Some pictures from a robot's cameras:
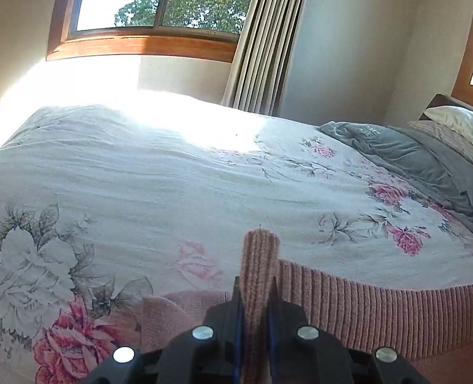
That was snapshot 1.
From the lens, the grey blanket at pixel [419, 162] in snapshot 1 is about 79.9 cm away.
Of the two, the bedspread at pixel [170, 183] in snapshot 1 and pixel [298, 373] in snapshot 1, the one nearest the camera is pixel [298, 373] in snapshot 1.
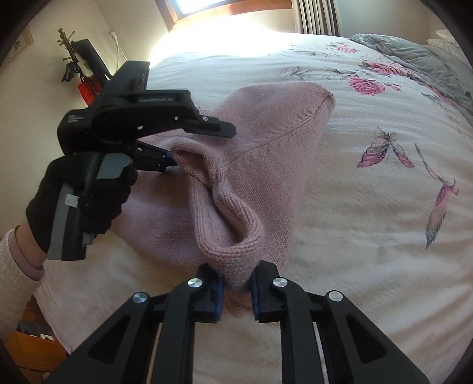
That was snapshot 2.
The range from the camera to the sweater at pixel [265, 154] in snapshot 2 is 16.3 cm.
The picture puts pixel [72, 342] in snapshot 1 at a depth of 17.5 cm.
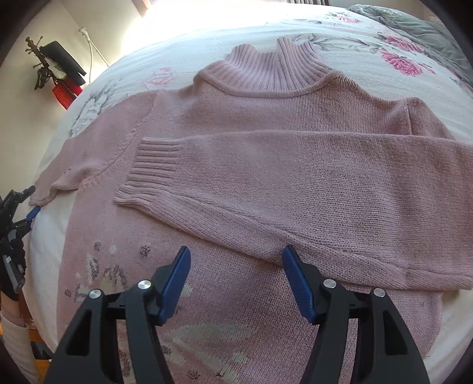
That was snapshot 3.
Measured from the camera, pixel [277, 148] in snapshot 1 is 81.1 cm away.
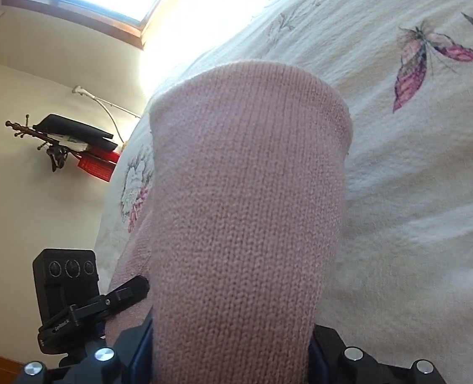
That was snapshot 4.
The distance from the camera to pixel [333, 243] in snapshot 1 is 41.4 cm.
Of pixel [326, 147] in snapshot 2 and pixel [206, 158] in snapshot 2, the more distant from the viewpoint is pixel [326, 147] in snapshot 2.
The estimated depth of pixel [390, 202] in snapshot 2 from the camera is 14.3 cm.
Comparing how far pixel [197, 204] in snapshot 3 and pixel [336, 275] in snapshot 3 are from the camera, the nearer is pixel [336, 275] in snapshot 3.
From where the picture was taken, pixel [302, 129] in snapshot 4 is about 10.8 cm away.
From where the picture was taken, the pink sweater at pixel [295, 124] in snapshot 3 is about 15.7 cm away.
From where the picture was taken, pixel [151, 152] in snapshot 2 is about 20.3 cm away.
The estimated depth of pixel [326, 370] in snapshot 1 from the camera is 5.4 cm.
